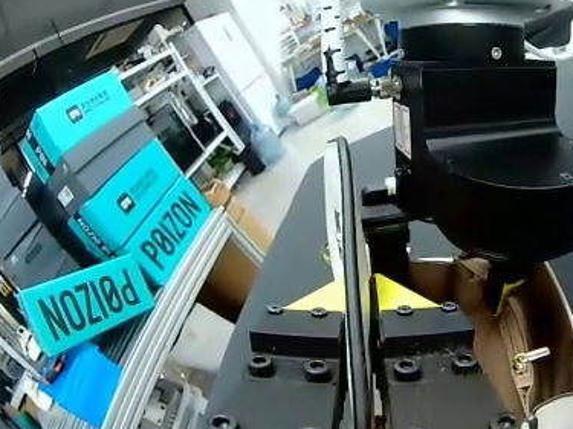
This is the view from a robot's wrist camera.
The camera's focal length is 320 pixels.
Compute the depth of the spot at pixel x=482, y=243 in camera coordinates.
9.8 centimetres
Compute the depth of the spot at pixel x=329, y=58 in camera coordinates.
13.5 centimetres
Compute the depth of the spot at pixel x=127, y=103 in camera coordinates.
94.2 centimetres
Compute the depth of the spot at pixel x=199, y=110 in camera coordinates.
390.7 centimetres
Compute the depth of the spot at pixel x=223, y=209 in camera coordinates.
110.7 centimetres
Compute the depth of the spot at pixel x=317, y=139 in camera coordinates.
381.3 centimetres
